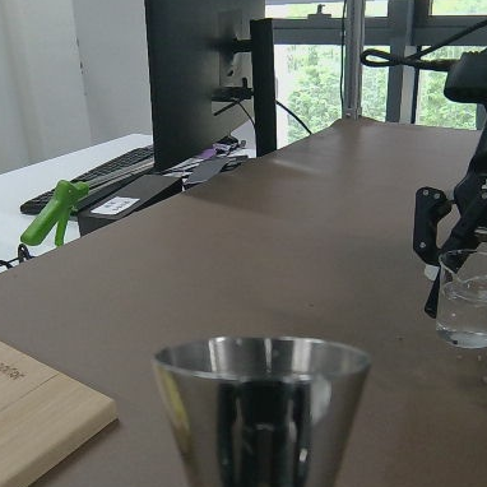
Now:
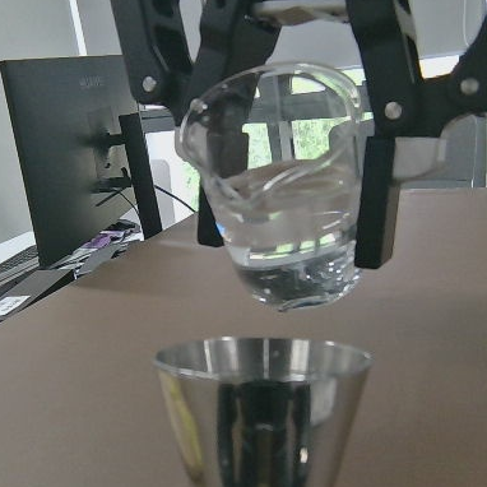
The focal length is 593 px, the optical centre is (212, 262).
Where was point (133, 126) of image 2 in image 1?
[264, 34]
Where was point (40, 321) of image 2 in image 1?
[153, 226]
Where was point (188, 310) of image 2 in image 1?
[306, 236]
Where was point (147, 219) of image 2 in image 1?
[263, 135]
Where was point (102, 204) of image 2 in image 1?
[220, 113]
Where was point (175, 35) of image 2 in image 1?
moved
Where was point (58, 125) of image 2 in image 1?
[189, 23]
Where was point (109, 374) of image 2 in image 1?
[225, 290]
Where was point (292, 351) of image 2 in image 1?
on the gripper
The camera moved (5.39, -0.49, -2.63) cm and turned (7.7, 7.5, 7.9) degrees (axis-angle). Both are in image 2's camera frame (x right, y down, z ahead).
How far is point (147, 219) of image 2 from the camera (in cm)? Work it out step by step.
In image 1: (263, 135)
Lens distortion: small
With the camera's turn undone = (263, 135) rotated by (-7.7, -7.5, -7.9) degrees = (173, 216)
Parallax in x = 173 − 147 = 26 px
Pixels from centre = 173 − 212 = -39 px
Depth = (focal length × move right − pixels from centre × move ahead) / parallax = (593 × 5.39 − (-39) × (-2.63)) / 26 = (3196.27 − 102.57) / 26 = 3093.7 / 26 = 119.0 cm
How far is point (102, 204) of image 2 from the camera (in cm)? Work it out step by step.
In image 1: (220, 113)
Lens distortion: small
With the camera's turn undone = (220, 113) rotated by (-7.7, -7.5, -7.9) degrees = (128, 200)
Parallax in x = 128 − 102 = 26 px
Pixels from centre = 128 − 212 = -84 px
Depth = (focal length × move right − pixels from centre × move ahead) / parallax = (593 × 5.39 − (-84) × (-2.63)) / 26 = (3196.27 − 220.92) / 26 = 2975.35 / 26 = 114.4 cm
